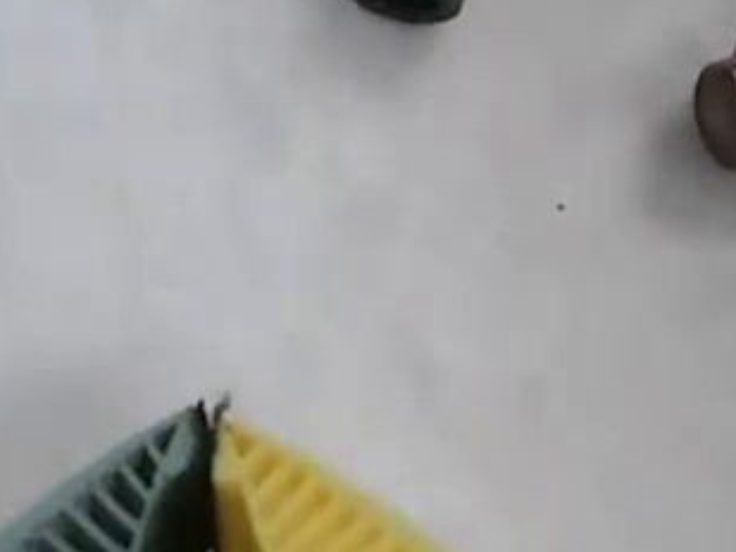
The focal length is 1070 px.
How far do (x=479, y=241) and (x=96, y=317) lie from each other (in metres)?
0.054

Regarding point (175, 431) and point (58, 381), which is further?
point (58, 381)

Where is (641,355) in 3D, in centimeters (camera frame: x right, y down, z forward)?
(3.6, 1.0, 14.5)

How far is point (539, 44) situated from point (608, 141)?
1.7 cm

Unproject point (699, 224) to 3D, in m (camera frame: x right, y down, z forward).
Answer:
(0.044, -0.007, 0.148)

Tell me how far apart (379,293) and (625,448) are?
0.037 meters

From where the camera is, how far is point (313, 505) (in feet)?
0.363

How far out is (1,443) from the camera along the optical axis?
0.474 feet

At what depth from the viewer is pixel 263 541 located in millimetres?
105

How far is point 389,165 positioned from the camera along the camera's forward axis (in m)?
0.151

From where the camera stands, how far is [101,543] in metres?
0.102

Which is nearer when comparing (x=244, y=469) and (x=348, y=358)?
(x=244, y=469)

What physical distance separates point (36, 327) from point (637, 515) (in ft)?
0.276

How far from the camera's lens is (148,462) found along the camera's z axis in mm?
117

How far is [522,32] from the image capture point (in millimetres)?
154

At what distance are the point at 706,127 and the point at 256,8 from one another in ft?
0.212

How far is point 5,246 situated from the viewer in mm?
150

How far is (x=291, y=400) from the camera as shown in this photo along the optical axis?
145 mm

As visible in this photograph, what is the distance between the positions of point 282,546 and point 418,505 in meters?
0.040

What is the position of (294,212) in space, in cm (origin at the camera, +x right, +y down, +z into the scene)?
(-1.0, -0.9, 15.0)
